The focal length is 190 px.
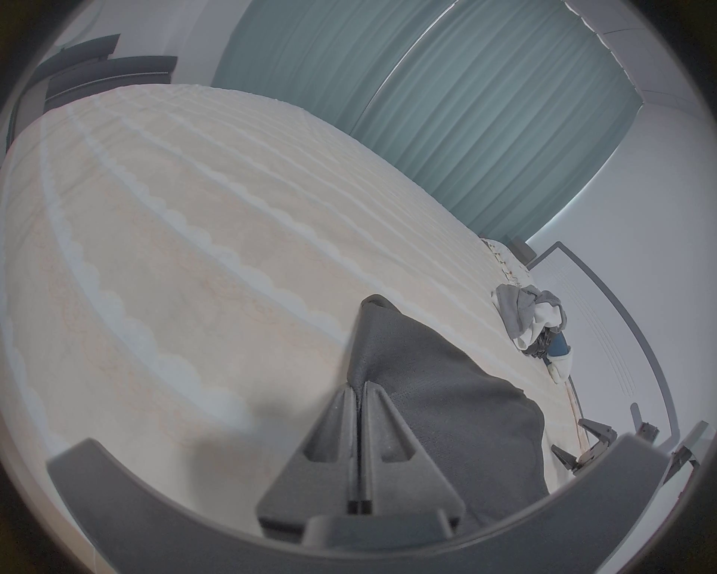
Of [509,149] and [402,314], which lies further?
[509,149]

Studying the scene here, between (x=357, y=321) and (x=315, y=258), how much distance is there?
6.7cm

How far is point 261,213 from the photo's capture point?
0.166 metres

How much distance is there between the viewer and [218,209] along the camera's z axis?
0.459ft

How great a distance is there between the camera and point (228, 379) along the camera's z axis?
0.266 ft

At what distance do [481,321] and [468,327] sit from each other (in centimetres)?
6.8

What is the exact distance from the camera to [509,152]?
101.6 cm

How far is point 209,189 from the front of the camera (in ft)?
0.478

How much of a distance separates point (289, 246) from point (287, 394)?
117 millimetres

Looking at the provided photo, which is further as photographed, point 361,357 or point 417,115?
point 417,115

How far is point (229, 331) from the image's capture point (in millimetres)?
96

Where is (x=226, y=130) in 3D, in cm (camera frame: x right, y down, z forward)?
(-22.6, -27.1, 23.7)

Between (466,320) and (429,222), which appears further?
(429,222)

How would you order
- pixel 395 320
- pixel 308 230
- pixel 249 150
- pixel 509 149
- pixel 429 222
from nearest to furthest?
pixel 395 320 → pixel 308 230 → pixel 249 150 → pixel 429 222 → pixel 509 149

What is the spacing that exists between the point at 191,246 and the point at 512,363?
476 millimetres

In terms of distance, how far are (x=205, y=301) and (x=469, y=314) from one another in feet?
1.098

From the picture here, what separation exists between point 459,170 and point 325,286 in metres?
1.595

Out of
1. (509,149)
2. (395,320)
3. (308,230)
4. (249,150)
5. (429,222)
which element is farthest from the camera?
(509,149)

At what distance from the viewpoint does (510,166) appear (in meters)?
1.078

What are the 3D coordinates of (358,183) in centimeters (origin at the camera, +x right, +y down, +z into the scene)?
(0.3, -22.0, 38.2)

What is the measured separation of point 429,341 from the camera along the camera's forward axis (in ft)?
0.524

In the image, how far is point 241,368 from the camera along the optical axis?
8.8 cm

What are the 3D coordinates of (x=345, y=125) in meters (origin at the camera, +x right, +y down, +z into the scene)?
(-0.090, -1.229, 1.215)
